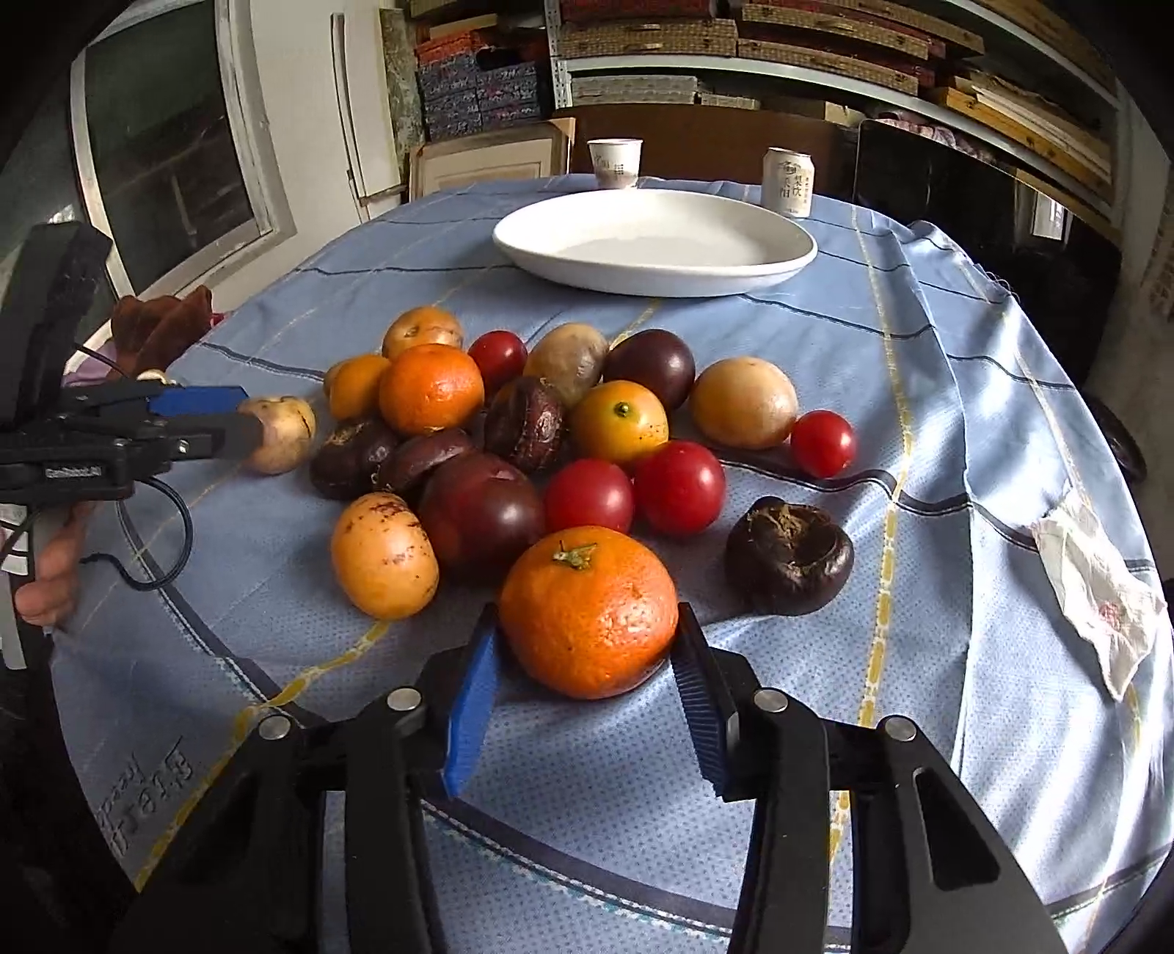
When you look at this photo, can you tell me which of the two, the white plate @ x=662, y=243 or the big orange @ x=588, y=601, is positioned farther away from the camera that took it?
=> white plate
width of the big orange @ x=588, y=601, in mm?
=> 45
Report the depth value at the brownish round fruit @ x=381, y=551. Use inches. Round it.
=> 5
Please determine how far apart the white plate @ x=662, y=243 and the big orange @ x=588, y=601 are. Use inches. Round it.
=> 14
